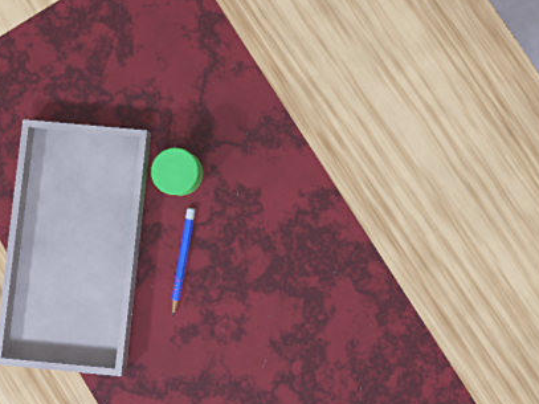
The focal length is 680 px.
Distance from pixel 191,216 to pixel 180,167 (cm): 6.1
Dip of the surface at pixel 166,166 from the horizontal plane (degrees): 0
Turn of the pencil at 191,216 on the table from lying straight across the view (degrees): 81
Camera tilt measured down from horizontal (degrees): 90
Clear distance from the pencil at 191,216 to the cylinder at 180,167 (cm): 1.3
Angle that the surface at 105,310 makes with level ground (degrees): 0
